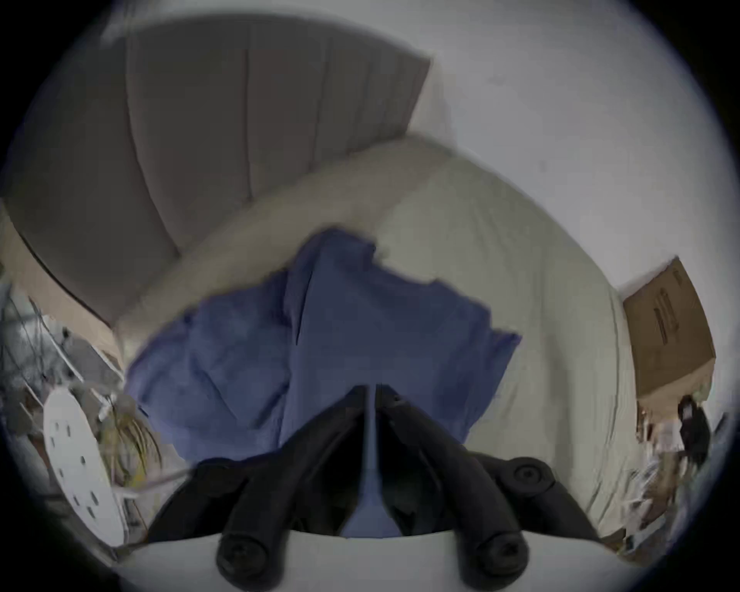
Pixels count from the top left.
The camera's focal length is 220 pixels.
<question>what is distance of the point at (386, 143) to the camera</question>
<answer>About 530mm from the camera.</answer>
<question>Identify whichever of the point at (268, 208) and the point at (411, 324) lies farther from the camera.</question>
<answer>Probably the point at (268, 208).</answer>
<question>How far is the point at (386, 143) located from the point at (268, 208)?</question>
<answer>Somewhere around 429mm.</answer>
